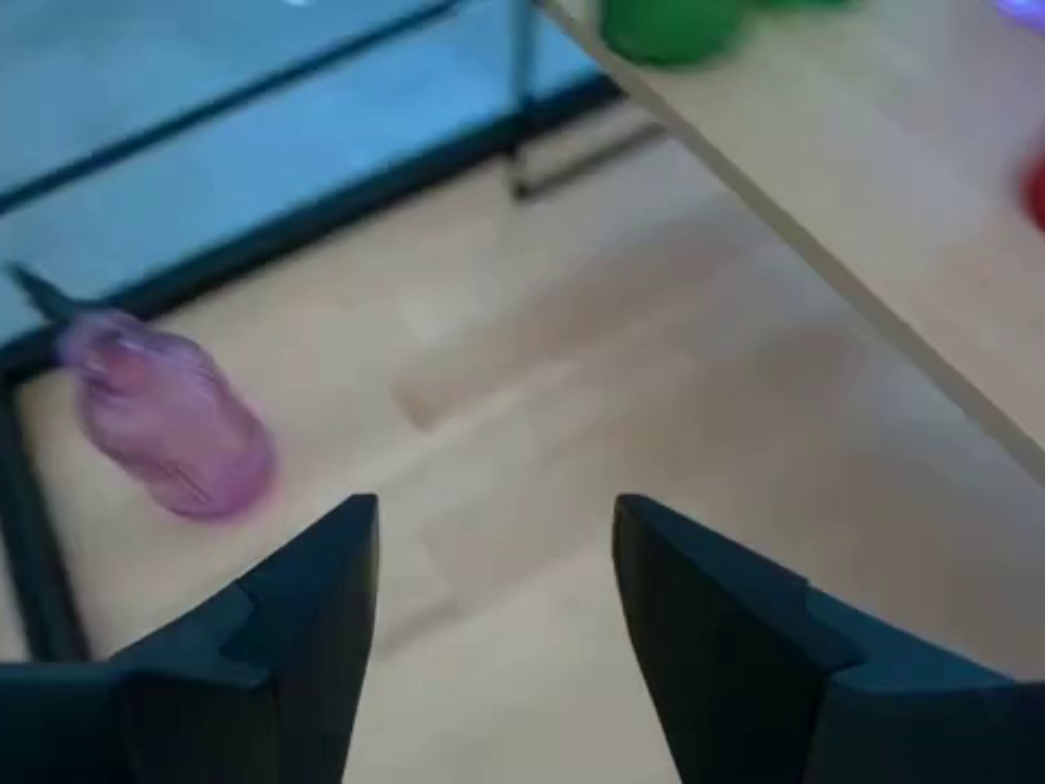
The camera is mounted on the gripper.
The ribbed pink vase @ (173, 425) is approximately 5.6 cm in width.
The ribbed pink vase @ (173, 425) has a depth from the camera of 29.0 cm.
